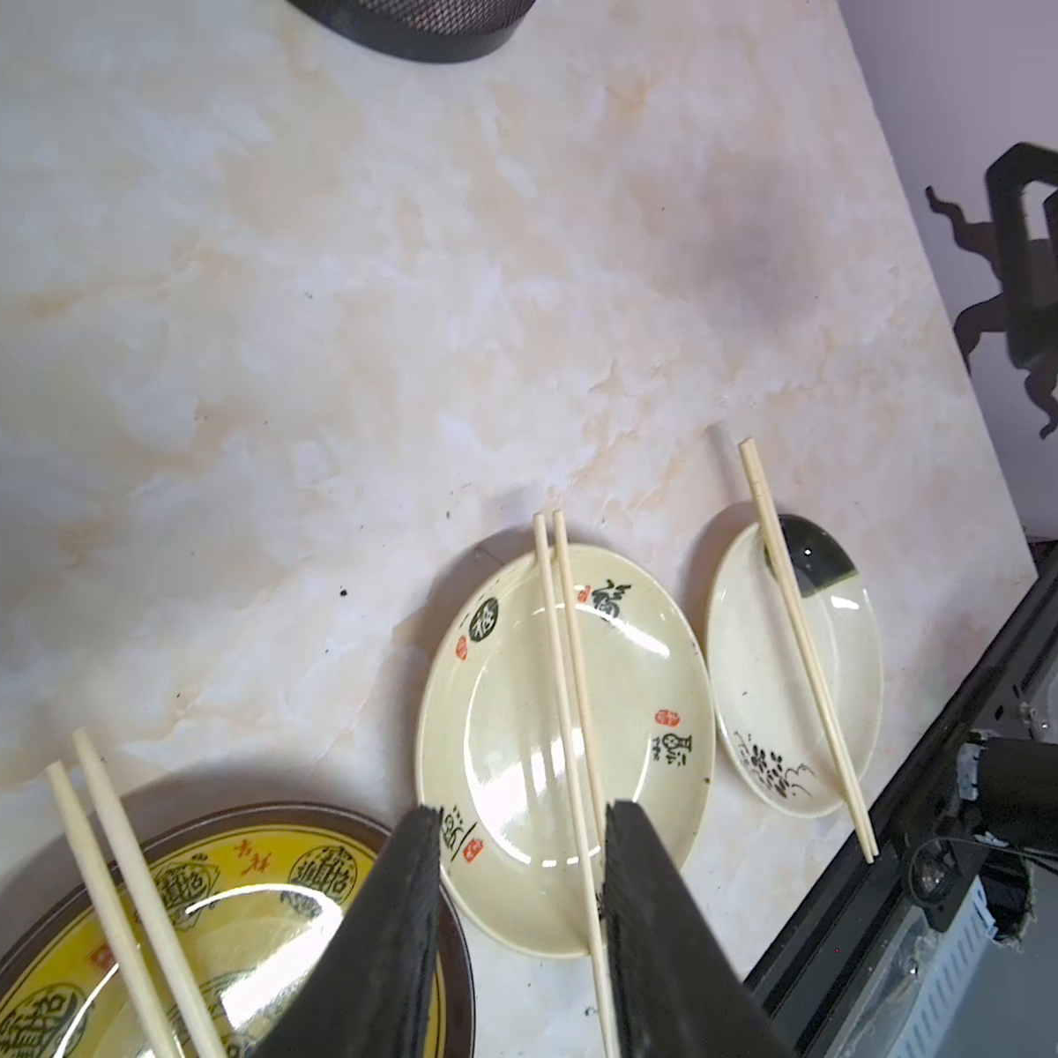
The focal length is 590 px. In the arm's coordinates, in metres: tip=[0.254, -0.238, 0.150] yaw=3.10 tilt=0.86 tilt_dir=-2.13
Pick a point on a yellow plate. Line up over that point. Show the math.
Yellow plate: at (259, 872)
Where the gripper would land: (322, 744)
Error right in the picture: about -0.019 m
Error up in the picture: about -0.036 m
Picture right, in the arm's axes = (cos(yaw), sin(yaw)) = (cos(3.10), sin(3.10)) = (-0.999, 0.042)
Picture up, in the arm's axes = (-sin(yaw), cos(yaw)) = (-0.042, -0.999)
Move = error right * picture right + error up * picture up = -0.019 * (-0.999, 0.042) + (-0.036) * (-0.042, -0.999) = (0.020, 0.035) m
New position = tip + move = (0.254, -0.238) + (0.020, 0.035) = (0.274, -0.203) m
Distance to move = sqrt(0.020^2 + 0.035^2) = 0.040 m
Lined up to begin with (within 0.02 m)? 0.040 >= 0.02, so no
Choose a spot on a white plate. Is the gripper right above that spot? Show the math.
White plate: at (488, 740)
Where the gripper would land: (322, 744)
Error right in the picture: about 0.065 m
Error up in the picture: about -0.002 m
Picture right, in the arm's axes = (cos(yaw), sin(yaw)) = (cos(3.10), sin(3.10)) = (-0.999, 0.042)
Picture up, in the arm's axes = (-sin(yaw), cos(yaw)) = (-0.042, -0.999)
Move = error right * picture right + error up * picture up = 0.065 * (-0.999, 0.042) + (-0.002) * (-0.042, -0.999) = (-0.065, 0.005) m
New position = tip + move = (0.254, -0.238) + (-0.065, 0.005) = (0.189, -0.233) m
Distance to move = sqrt((-0.065)^2 + 0.005^2) = 0.065 m
Lined up (within 0.02 m)? 0.065 >= 0.02, so no
